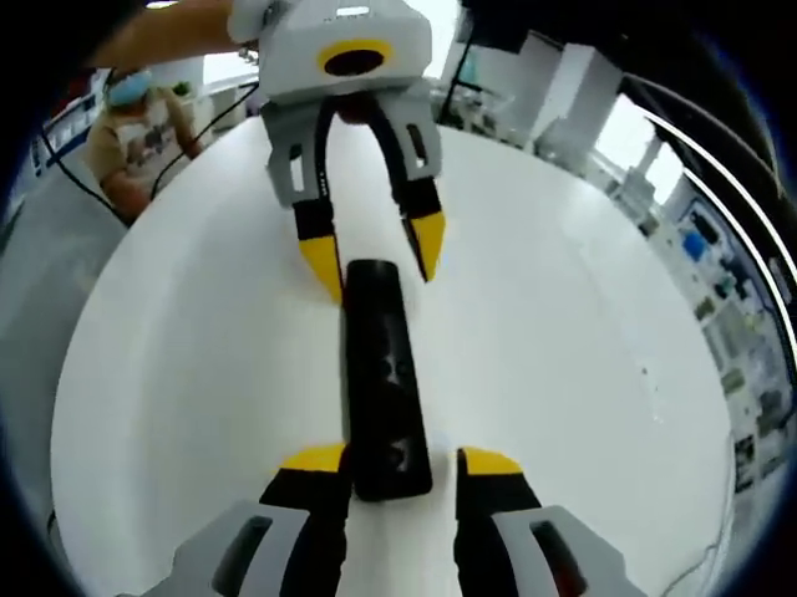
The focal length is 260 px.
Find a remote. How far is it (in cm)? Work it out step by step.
Pixel: (384, 373)
Edge pixels: (347, 383), (415, 375)
Apparent span = √((415 - 347)² + (383 - 375)²) = 68 px
Actual span ≈ 3.7 cm
Depth = focal length × actual span / apparent span = 260 × 3.7 / 68 = 14.1 cm
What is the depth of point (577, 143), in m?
1.478
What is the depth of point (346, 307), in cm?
16.7
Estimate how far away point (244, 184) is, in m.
0.248
